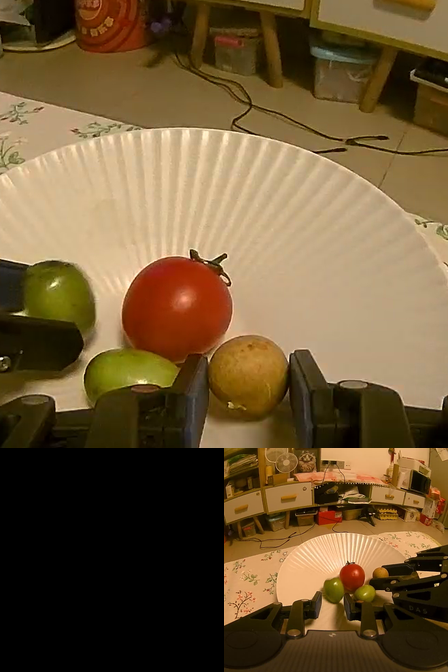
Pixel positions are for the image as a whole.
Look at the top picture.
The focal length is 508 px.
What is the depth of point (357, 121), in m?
1.056
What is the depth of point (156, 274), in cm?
18.0
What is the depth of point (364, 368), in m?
0.165
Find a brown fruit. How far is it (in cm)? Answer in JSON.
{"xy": [249, 376], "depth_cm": 13.4}
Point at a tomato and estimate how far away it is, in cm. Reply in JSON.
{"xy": [177, 308], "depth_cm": 17.4}
